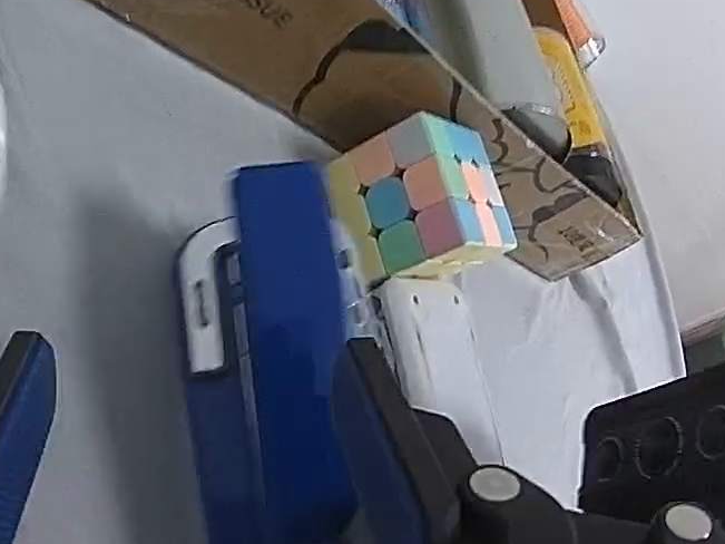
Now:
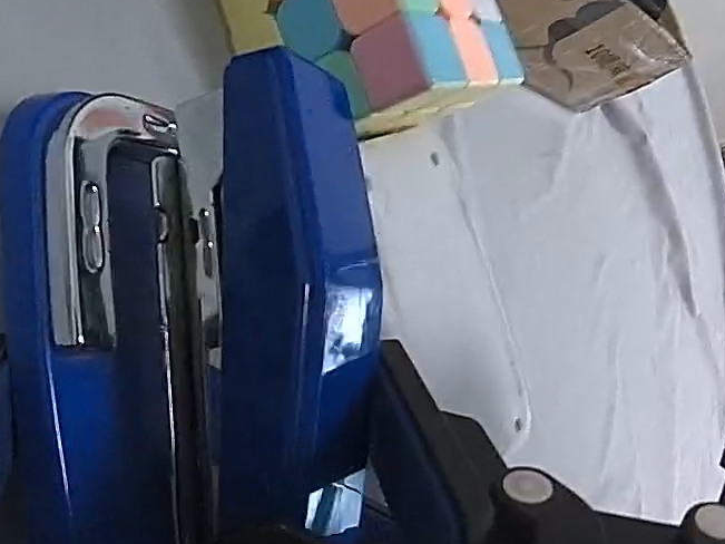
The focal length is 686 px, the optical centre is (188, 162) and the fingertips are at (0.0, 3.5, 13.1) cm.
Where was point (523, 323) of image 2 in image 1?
[508, 429]
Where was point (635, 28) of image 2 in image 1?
[598, 214]
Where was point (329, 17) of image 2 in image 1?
[402, 199]
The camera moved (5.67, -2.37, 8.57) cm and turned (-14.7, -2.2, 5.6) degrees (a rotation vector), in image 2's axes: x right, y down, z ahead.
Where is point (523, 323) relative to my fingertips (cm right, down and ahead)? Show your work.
Match in image 1: (508, 429)
Lens distortion: too large to triangulate
Depth by eye ≈ 24.1 cm
Right of the camera ≈ 13.1 cm
Down from the camera ≈ 6.3 cm
From the fingertips = (right, down, depth) - fingertips = (13.1, 6.3, 24.1) - (0.0, 3.5, 13.1) = (13.1, 2.8, 11.0) cm
Between the fingers? no
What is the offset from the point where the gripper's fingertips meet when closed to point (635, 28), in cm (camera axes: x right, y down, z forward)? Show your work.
Match in image 1: (598, 214)
Lens distortion: too large to triangulate
Depth by eye ≈ 25.6 cm
Right of the camera ≈ 20.1 cm
Down from the camera ≈ -6.0 cm
From the fingertips = (right, down, depth) - fingertips = (20.1, -6.0, 25.6) - (0.0, 3.5, 13.1) = (20.1, -9.5, 12.5) cm
Between the fingers? no
